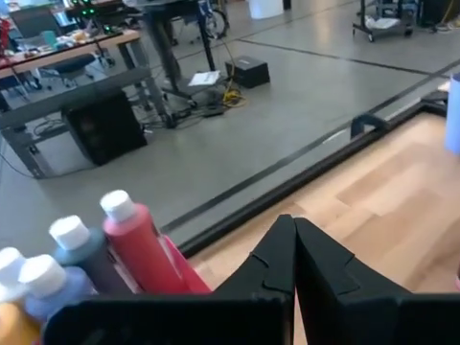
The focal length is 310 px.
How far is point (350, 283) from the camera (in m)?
0.06
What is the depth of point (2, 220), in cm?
209.3
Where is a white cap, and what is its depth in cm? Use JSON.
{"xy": [43, 277], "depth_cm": 25.3}
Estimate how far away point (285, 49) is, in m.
4.18
